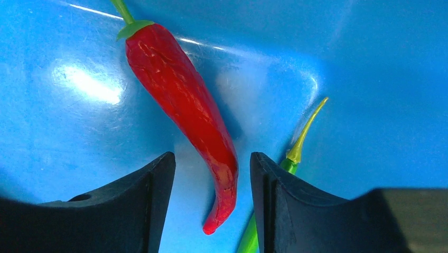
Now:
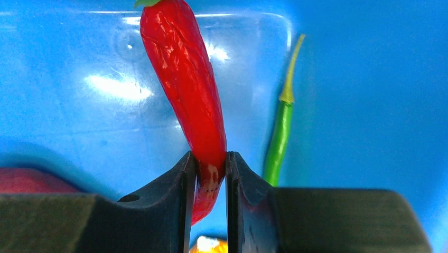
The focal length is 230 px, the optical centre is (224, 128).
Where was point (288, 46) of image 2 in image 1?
[308, 105]
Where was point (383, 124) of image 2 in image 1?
hidden
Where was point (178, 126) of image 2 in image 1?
hidden
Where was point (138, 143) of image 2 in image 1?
[115, 174]
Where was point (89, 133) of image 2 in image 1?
[56, 151]
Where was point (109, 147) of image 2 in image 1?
[78, 172]
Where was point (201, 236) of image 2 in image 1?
out of view
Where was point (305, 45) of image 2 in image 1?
[326, 108]
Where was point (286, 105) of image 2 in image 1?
[292, 164]
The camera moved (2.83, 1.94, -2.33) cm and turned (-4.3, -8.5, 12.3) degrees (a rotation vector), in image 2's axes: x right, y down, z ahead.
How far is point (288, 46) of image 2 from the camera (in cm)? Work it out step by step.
Match in image 1: (308, 105)
Lens distortion: small
Without the rotation = (308, 105) rotated by (4.3, 8.5, -12.3) degrees = (341, 63)
Disparity in x = 341 - 288 = 53 px
Pixels from centre = 341 - 224 = 117 px
Depth = (focal length * move right - pixels from centre * move ahead) / disparity = (230 * 2.83 - 117 * (-2.33)) / 53 = (650.9 - (-272.61)) / 53 = 923.51 / 53 = 17.4 cm
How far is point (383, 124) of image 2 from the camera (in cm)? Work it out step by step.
Match in image 1: hidden, so can't triangulate
Depth by eye: about 11.8 cm
